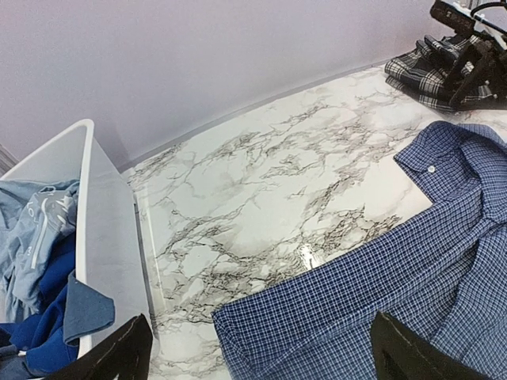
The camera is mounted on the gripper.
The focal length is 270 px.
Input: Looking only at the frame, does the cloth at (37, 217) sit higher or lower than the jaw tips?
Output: Higher.
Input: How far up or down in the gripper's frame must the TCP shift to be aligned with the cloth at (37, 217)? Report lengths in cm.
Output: 4.9 centimetres down.
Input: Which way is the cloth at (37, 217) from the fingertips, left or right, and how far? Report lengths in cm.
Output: 28.7 centimetres to the left.
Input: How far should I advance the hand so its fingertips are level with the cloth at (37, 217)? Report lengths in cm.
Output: 16.5 centimetres.
